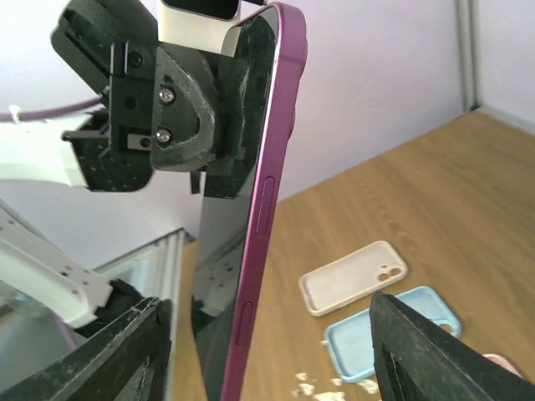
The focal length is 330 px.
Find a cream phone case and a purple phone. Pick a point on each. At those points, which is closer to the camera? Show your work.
Cream phone case: at (376, 266), depth ~ 48.4 cm
Purple phone: at (268, 41), depth ~ 8.9 cm
Comparison: 8.9 < 48.4
Closer: purple phone
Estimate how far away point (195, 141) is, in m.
0.140
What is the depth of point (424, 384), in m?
0.073
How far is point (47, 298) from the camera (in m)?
0.416
